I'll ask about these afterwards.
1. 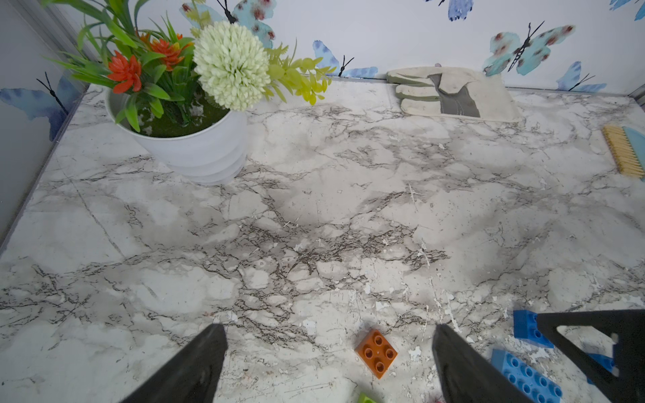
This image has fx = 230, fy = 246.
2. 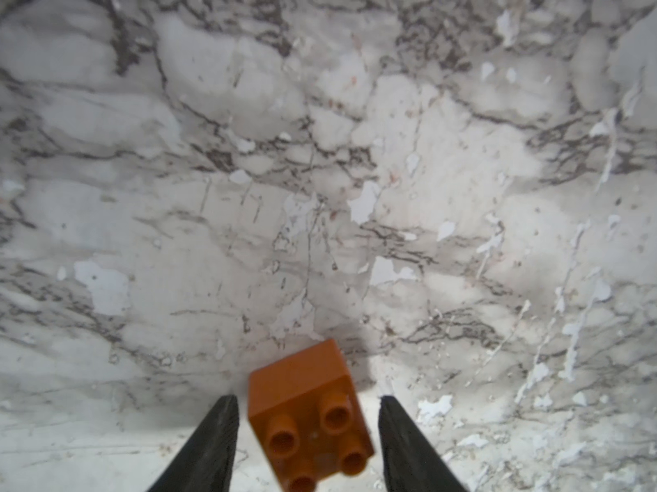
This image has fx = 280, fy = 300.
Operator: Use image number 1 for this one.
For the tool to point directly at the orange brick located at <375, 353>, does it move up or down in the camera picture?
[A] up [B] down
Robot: B
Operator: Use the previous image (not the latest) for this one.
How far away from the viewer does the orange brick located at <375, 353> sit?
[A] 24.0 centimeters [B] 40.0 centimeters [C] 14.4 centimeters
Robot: A
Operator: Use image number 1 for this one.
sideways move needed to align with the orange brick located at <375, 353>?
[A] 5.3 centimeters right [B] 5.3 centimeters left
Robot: A
